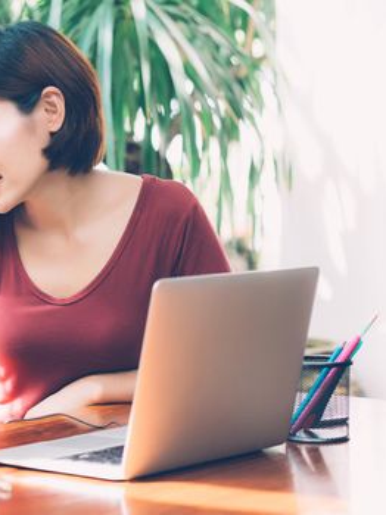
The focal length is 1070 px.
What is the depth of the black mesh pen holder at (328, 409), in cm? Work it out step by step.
Opposite edges: (321, 354), (318, 444)
Real size parallel to the image plane ≈ 11.7 cm
Size in pixels = √((321 - 318)² + (444 - 354)²) = 90 px
Distance = focal length · real size / size in pixels = 1070 · 11.7 / 90 = 139.1 cm
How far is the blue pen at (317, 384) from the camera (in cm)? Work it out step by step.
Opposite edges: (343, 342), (293, 425)
Real size parallel to the image plane ≈ 12.4 cm
Size in pixels = √((343 - 293)² + (425 - 342)²) = 97 px
Distance = focal length · real size / size in pixels = 1070 · 12.4 / 97 = 136.8 cm
